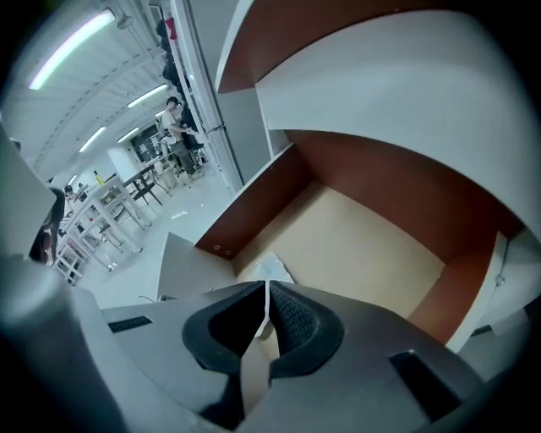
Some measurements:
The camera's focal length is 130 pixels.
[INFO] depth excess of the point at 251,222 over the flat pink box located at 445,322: flat pink box not found
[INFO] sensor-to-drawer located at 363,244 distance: 0.159 meters
